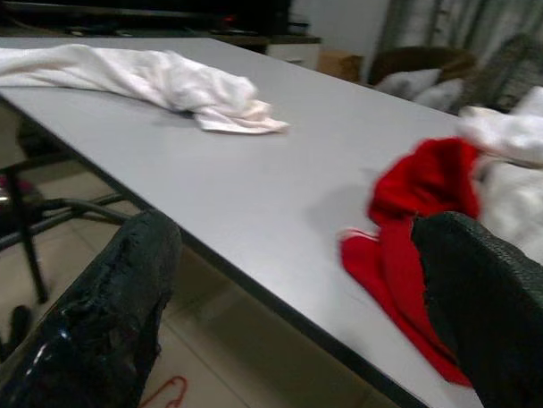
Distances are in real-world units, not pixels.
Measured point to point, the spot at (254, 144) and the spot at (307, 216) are 164 millimeters apart.
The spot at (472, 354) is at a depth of 76 millimeters.
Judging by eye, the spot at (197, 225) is 312 millimeters from the camera.
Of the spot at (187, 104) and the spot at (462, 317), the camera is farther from the spot at (187, 104).
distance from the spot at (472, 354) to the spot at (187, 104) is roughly 494 millimeters
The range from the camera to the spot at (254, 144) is 470 millimeters.
